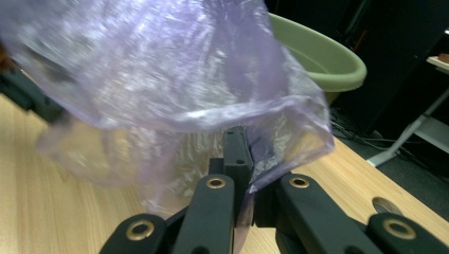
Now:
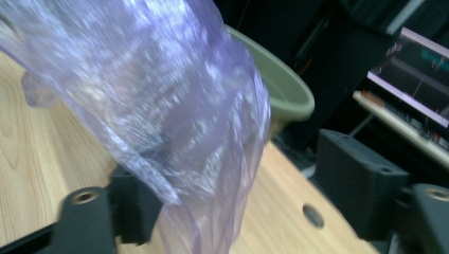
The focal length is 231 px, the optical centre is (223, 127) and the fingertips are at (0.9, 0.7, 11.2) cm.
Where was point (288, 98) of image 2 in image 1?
[333, 71]
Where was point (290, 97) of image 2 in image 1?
[335, 69]
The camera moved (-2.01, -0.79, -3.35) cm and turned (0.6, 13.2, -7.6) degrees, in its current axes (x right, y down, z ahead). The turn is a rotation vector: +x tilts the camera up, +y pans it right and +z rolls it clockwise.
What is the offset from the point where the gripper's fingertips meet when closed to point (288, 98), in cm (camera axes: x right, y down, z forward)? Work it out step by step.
In image 1: (333, 71)
Lens distortion: small
Corrected for the turn = (333, 71) rotated by (-0.6, -13.2, 7.6) degrees = (279, 88)
Shift in y = 88 - 98 = -10 px
Pixels from centre = 88 - 127 = -39 px
Depth = (focal length * move down - pixels from centre * move ahead) / shift = (231 * (-0.79) - (-39) * (-3.35)) / (-10) = (-182.49 - 130.65) / (-10) = -313.14 / (-10) = 31.3 cm
Right of the camera = (x - centre x) * depth / focal length = (288 - 223) * 31.3 / 231 = 8.8 cm
Down from the camera = (y - centre y) * depth / focal length = (98 - 127) * 31.3 / 231 = -3.9 cm
From the fingertips = (right, down, depth) - fingertips = (8.8, -3.9, 31.3) - (0.9, 0.7, 11.2) = (7.9, -4.6, 20.1) cm
Between the fingers? no
